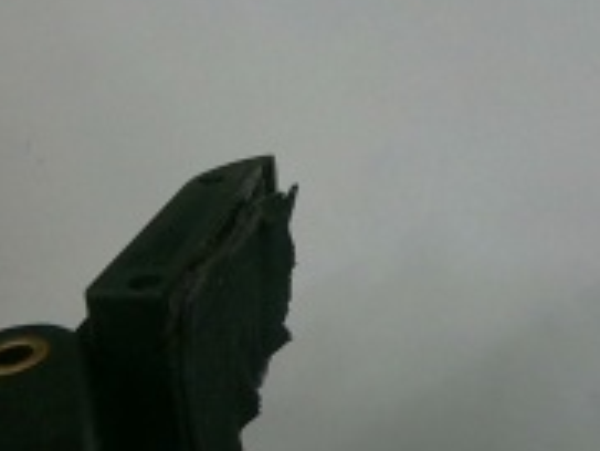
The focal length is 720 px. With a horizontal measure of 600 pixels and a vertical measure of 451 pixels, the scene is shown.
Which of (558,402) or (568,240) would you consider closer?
(558,402)

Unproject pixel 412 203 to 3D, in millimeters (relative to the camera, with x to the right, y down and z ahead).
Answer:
(31, -6, 192)

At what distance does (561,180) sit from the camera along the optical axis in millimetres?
191

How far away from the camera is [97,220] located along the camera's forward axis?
20.1 cm

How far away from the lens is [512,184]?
19.2 cm

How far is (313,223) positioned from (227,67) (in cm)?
7.0

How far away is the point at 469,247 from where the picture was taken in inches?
7.15

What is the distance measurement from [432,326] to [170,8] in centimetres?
15.2

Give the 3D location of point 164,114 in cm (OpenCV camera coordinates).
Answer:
(-3.9, -3.3, 22.4)

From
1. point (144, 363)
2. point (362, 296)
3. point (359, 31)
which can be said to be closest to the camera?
point (144, 363)

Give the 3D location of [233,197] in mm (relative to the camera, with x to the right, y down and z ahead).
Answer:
(-8, -4, 90)

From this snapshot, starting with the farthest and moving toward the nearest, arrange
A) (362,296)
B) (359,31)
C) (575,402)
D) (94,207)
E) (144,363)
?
1. (359,31)
2. (94,207)
3. (362,296)
4. (575,402)
5. (144,363)

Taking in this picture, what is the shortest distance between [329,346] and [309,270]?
0.072ft

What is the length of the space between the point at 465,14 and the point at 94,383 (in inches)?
7.98

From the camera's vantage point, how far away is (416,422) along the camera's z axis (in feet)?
0.511

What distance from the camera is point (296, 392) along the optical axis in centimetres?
16.4

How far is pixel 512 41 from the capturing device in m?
0.229

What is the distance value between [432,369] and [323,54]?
0.379 feet

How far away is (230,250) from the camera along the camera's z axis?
0.081 metres

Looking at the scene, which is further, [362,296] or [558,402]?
[362,296]

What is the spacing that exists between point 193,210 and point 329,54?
0.157 m

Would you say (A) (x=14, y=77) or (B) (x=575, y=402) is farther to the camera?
(A) (x=14, y=77)

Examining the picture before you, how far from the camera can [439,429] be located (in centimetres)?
15.4
